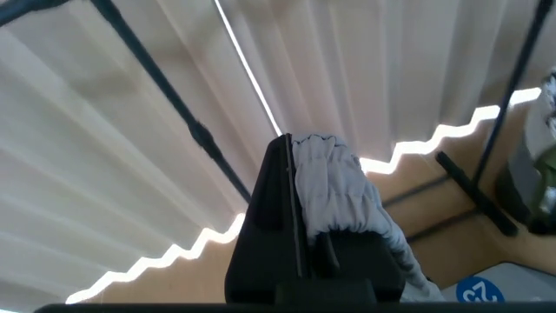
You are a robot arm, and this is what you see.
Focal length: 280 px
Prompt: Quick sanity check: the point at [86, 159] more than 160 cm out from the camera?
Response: No.

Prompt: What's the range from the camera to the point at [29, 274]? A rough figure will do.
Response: 117 cm.

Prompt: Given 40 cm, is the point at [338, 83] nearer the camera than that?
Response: No.

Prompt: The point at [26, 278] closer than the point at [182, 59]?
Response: No.

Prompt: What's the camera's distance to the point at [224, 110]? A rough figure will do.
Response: 88 cm.

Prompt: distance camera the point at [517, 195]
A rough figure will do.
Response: 92 cm.

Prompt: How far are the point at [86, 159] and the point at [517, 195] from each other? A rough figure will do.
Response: 138 cm.

